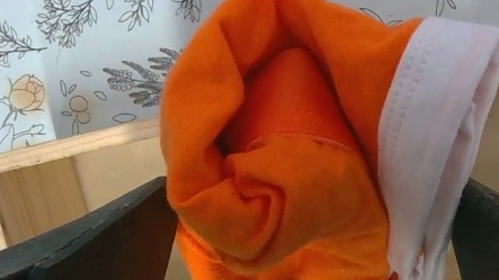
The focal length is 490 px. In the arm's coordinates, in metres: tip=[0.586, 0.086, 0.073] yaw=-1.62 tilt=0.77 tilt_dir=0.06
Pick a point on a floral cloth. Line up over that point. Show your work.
Floral cloth: at (21, 5)
Where the gripper would land: (310, 185)
Offset right in the picture ≈ -0.140 m
Offset up in the picture ≈ 0.066 m
Picture right, in the arm's axes = (cos(yaw), sin(yaw)) = (cos(-1.62), sin(-1.62)) = (-0.049, -0.999)
Picture up, in the arm's axes = (-sin(yaw), cos(yaw)) = (0.999, -0.049)
Move = offset right * picture right + offset up * picture up = -0.140 * (-0.049, -0.999) + 0.066 * (0.999, -0.049) = (0.073, 0.137) m
Target = tip + move = (0.586, 0.086) + (0.073, 0.137) = (0.659, 0.223) m
Distance to move = sqrt(0.073^2 + 0.137^2) = 0.155 m
Lined up before the move (within 0.02 m)? 0.155 >= 0.02, so no
